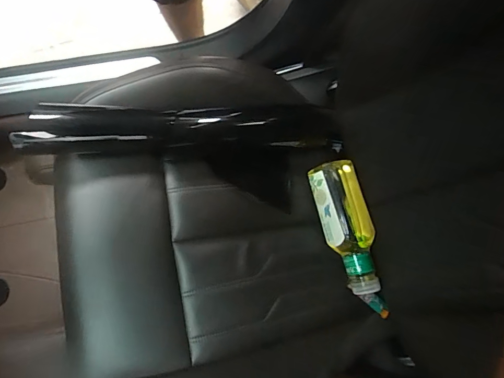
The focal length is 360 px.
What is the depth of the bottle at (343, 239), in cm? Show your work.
Edge pixels: (330, 161), (383, 318)
Actual size ≈ 25.7 cm
Size in the image = √((383 - 330)² + (318 - 161)²) = 166 px
Depth = focal length × actual size / size in the image = 360 × 25.7 / 166 = 55.7 cm
